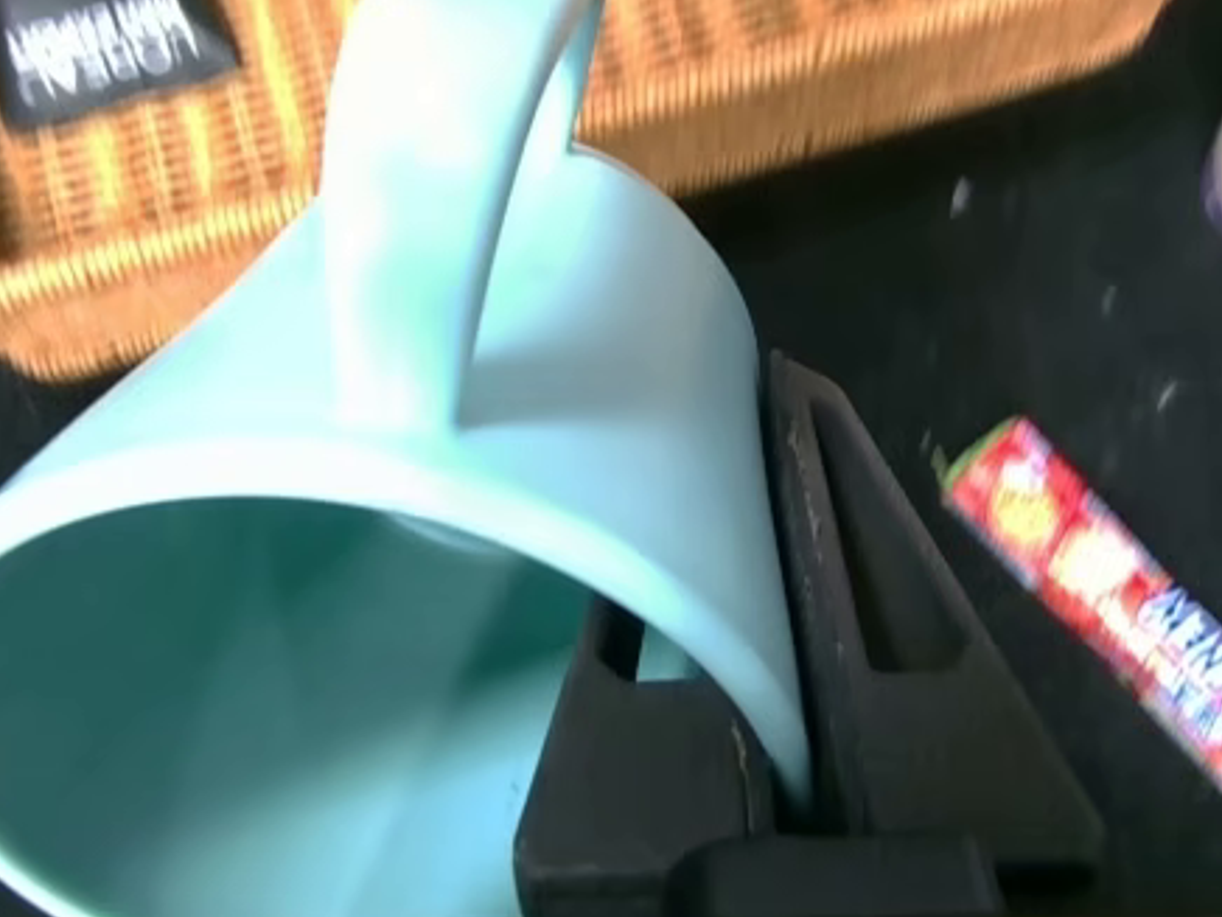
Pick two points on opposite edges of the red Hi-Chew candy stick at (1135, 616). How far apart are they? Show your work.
Real span ~ 2.9 cm
Edges: (1099, 652), (1171, 581)
Apparent span = sqrt((1171 - 1099)**2 + (652 - 581)**2) = 101 px
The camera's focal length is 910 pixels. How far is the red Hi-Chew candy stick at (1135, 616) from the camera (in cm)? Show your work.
Distance from the camera = focal length * real span / apparent span = 910 * 2.9 / 101 = 26.1 cm
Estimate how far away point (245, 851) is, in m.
0.12
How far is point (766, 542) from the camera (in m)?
0.10
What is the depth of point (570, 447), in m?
0.08
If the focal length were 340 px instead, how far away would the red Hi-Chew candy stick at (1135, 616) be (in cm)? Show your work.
Distance from the camera = focal length * real span / apparent span = 340 * 2.9 / 101 = 9.8 cm
